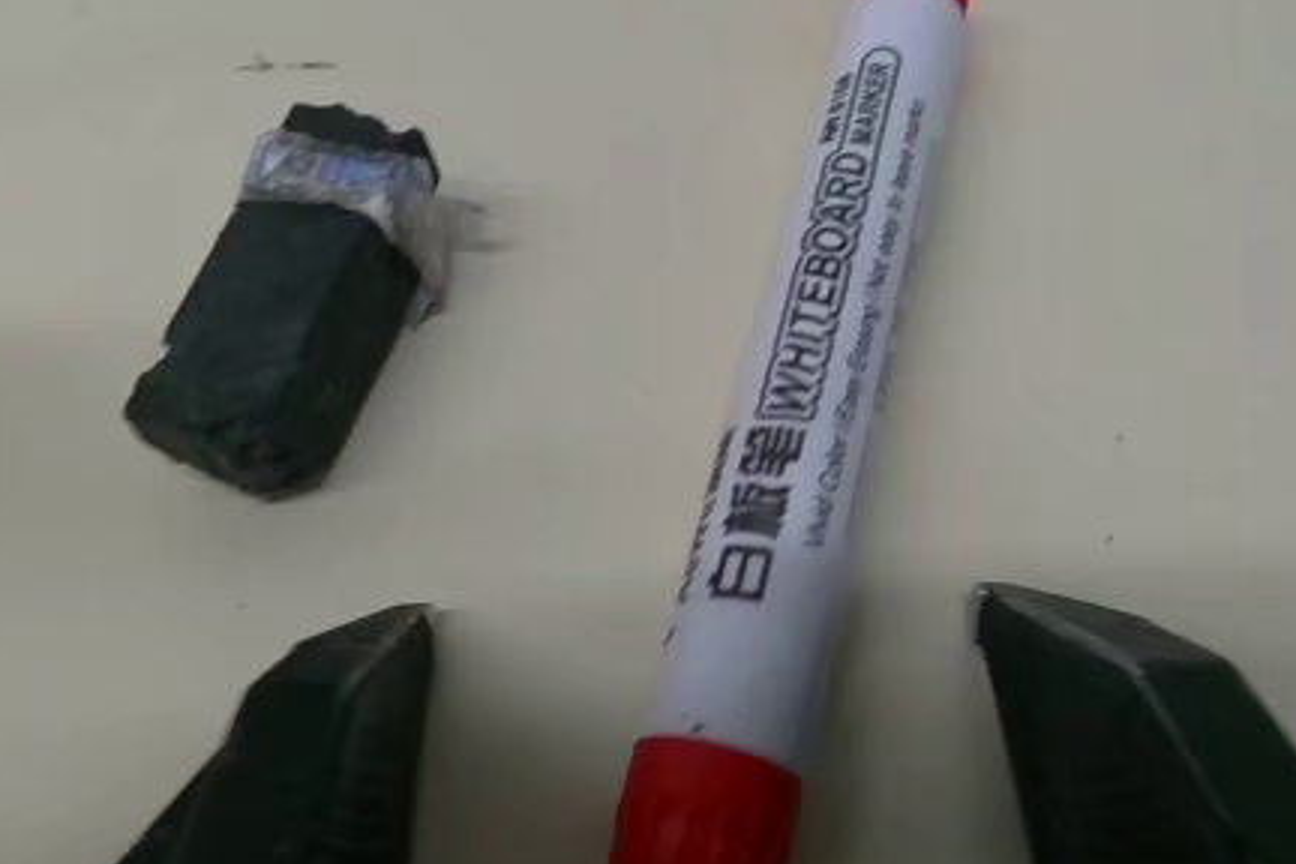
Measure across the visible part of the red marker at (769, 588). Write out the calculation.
Physical size ≈ 1.4 cm
Edge pixels: (688, 569), (848, 608)
Size in pixels = √((848 - 688)² + (608 - 569)²) = 165 px
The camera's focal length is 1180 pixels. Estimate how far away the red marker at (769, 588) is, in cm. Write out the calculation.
Distance from the camera = focal length × physical size / size in pixels = 1180 × 1.4 / 165 = 10.0 cm
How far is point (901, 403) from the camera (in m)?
0.123
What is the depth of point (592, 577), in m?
0.113
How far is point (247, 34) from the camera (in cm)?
15.2
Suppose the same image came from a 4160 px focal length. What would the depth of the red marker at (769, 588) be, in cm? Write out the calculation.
Distance from the camera = focal length × physical size / size in pixels = 4160 × 1.4 / 165 = 35.3 cm
